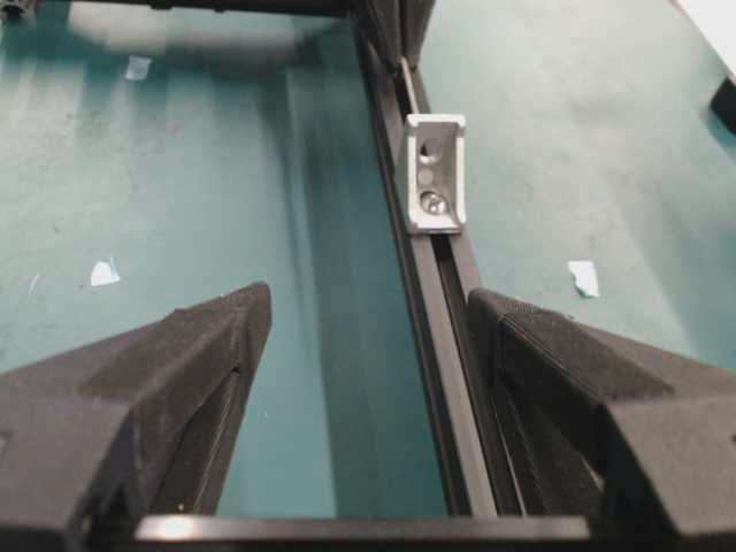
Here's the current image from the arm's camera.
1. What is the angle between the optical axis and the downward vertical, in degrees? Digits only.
42
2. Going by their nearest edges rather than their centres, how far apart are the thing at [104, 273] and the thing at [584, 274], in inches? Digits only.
6.7
